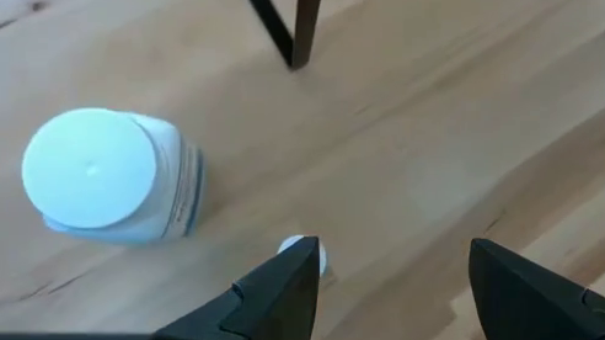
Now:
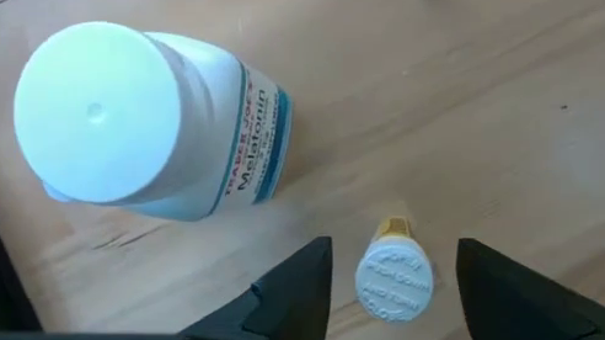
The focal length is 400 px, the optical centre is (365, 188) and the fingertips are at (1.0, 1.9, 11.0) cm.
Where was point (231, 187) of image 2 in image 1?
[174, 219]
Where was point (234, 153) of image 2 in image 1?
[177, 193]
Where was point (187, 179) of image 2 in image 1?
[153, 210]
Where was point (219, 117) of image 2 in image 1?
[171, 167]
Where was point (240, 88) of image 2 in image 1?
[179, 147]
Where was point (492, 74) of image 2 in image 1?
[351, 128]
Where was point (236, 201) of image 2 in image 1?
[175, 231]
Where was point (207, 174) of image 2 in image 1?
[162, 207]
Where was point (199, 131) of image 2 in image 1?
[163, 176]
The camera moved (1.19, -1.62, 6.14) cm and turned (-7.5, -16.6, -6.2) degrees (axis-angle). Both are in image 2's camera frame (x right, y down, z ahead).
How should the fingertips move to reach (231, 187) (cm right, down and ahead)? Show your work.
Same point in image 1: (174, 219)
Lens distortion: small
Corrected for the turn = (174, 219) rotated by (7.5, 16.6, 6.2) degrees = (303, 153)
Parallax in x = 303 − 231 = 72 px
Pixels from centre = 303 − 365 = -62 px
Depth = (focal length × move right − pixels from centre × move ahead) ÷ parallax = (400 × 1.19 − (-62) × 6.14) ÷ 72 = (476 − (-380.68)) ÷ 72 = 856.68 ÷ 72 = 11.9 cm
Right of the camera = (x − centre x) × depth ÷ focal length = (231 − 365) × 11.9 ÷ 400 = -4.0 cm
Down from the camera = (y − centre y) × depth ÷ focal length = (187 − 188) × 11.9 ÷ 400 = 0.0 cm
From the fingertips = (right, down, depth) − fingertips = (-4.0, 0.0, 11.9) − (1.0, 1.9, 11.0) = (-5.0, -1.9, 0.9) cm
Between the fingers? no
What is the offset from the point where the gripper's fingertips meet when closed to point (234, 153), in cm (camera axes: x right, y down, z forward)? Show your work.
Same point in image 1: (177, 193)
Lens distortion: small
Corrected for the turn = (177, 193) rotated by (7.5, 16.6, 6.2) degrees = (307, 129)
Parallax in x = 307 − 234 = 73 px
Pixels from centre = 307 − 365 = -58 px
Depth = (focal length × move right − pixels from centre × move ahead) ÷ parallax = (400 × 1.19 − (-58) × 6.14) ÷ 73 = (476 − (-356.12)) ÷ 73 = 832.12 ÷ 73 = 11.4 cm
Right of the camera = (x − centre x) × depth ÷ focal length = (234 − 365) × 11.4 ÷ 400 = -3.7 cm
Down from the camera = (y − centre y) × depth ÷ focal length = (153 − 188) × 11.4 ÷ 400 = -1.0 cm
From the fingertips = (right, down, depth) − fingertips = (-3.7, -1.0, 11.4) − (1.0, 1.9, 11.0) = (-4.7, -2.9, 0.4) cm
Between the fingers? no
